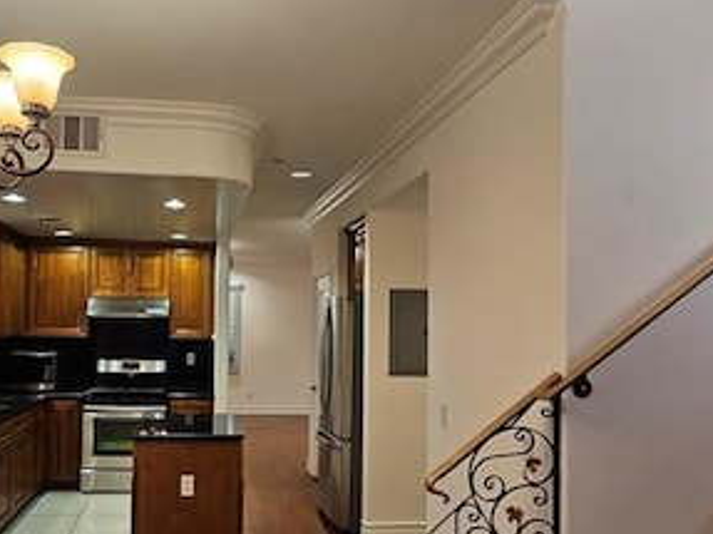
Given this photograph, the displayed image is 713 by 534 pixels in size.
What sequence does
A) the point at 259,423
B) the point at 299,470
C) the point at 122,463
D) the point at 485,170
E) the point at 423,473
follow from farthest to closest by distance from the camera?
1. the point at 259,423
2. the point at 299,470
3. the point at 122,463
4. the point at 423,473
5. the point at 485,170

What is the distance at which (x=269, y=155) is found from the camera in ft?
15.0

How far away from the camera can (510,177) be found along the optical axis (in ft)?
9.43

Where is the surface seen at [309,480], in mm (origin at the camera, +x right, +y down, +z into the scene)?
(-532, 2260, 6753)

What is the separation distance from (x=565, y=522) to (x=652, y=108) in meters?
1.55

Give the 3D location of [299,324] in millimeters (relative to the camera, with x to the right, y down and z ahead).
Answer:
(-1122, 1068, 11916)

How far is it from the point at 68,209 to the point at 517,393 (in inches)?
137

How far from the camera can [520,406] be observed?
2492 mm

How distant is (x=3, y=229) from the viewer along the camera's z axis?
5362 mm

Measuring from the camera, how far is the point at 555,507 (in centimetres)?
250

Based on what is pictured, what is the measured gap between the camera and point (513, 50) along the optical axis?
9.30 feet

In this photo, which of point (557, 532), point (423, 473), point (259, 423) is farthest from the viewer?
point (259, 423)

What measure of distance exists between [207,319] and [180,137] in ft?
10.8

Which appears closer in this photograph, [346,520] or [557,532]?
[557,532]

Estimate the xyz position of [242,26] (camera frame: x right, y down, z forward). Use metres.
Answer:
(-0.48, -0.97, 2.66)

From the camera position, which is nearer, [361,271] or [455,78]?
[455,78]

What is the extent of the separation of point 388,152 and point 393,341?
1.41m

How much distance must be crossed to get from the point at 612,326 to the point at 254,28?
179 cm

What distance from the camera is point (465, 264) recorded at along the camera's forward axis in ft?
10.7

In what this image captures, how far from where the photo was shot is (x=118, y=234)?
591 cm

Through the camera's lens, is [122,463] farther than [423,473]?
Yes

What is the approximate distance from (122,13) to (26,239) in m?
4.22

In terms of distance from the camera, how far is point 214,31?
2682 millimetres
